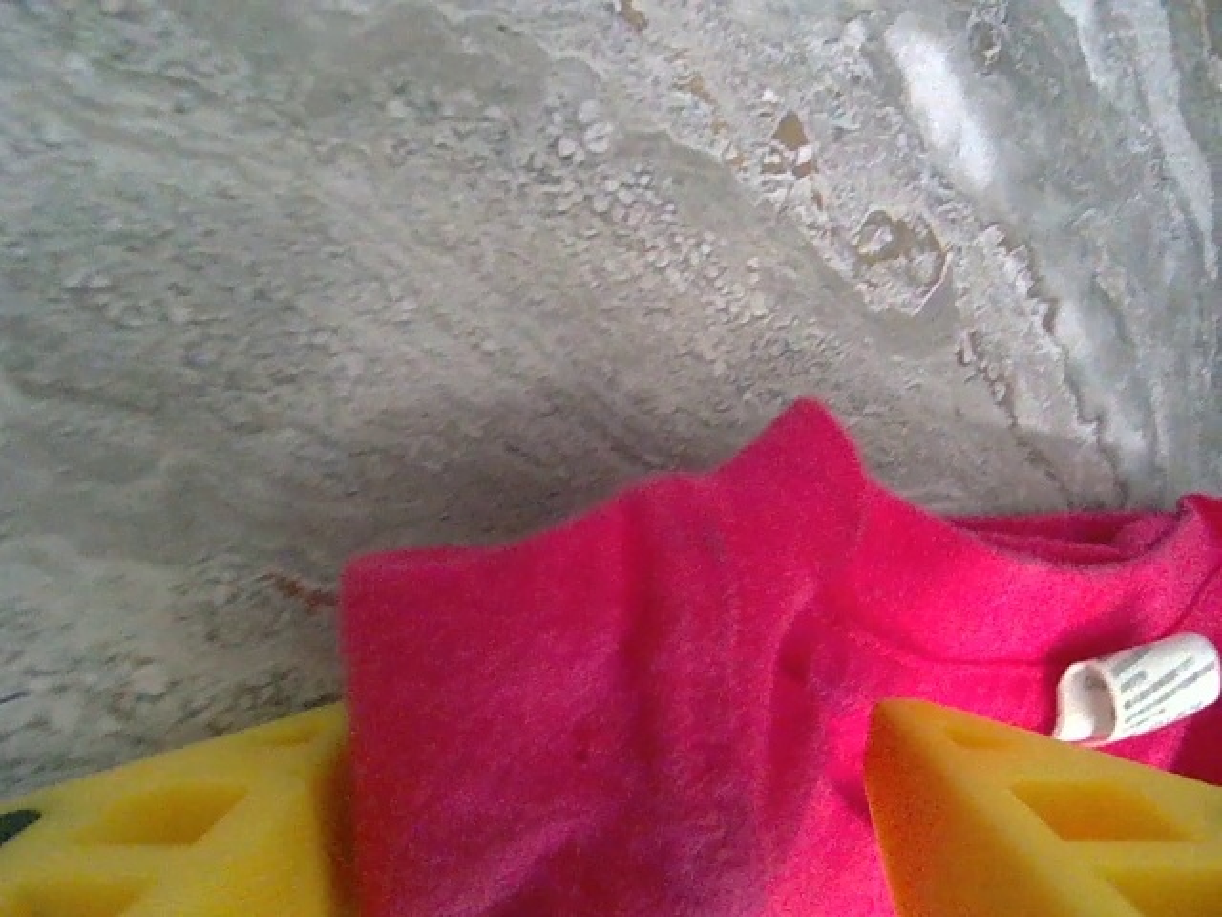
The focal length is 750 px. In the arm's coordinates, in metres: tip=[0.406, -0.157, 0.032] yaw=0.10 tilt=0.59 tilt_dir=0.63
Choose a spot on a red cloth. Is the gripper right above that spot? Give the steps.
Red cloth: pixel (631, 631)
Going straight down, the gripper lands at: (630, 741)
Offset right in the image ≈ -0.002 m
Offset up in the image ≈ 0.017 m
Image right, in the arm's axes = (cos(yaw), sin(yaw)) = (cos(0.10), sin(0.10)) = (0.995, 0.100)
Image up, in the arm's axes = (-sin(yaw), cos(yaw)) = (-0.100, 0.995)
Move = offset right × image right + offset up × image up = -0.002 × (0.995, 0.100) + 0.017 × (-0.100, 0.995) = (-0.004, 0.017) m
Goal = tip + move = (0.406, -0.157) + (-0.004, 0.017) = (0.402, -0.140) m
Distance to move = √((-0.004)² + 0.017²) = 0.017 m
Lined up (within 0.02 m)? 0.017 < 0.02, so yes
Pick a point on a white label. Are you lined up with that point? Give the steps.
White label: pixel (1140, 682)
Going straight down, the gripper lands at: (630, 741)
Offset right in the image ≈ 0.084 m
Offset up in the image ≈ -0.005 m (measured parallel to the ground, though from here the point appears above the landing spot)
Image right, in the arm's axes = (cos(yaw), sin(yaw)) = (cos(0.10), sin(0.10)) = (0.995, 0.100)
Image up, in the arm's axes = (-sin(yaw), cos(yaw)) = (-0.100, 0.995)
Move = offset right × image right + offset up × image up = 0.084 × (0.995, 0.100) + (-0.005) × (-0.100, 0.995) = (0.084, 0.003) m
Goal = tip + move = (0.406, -0.157) + (0.084, 0.003) = (0.490, -0.154) m
Distance to move = √(0.084² + 0.003²) = 0.084 m
Lined up (within 0.02 m)? 0.084 ≥ 0.02, so no
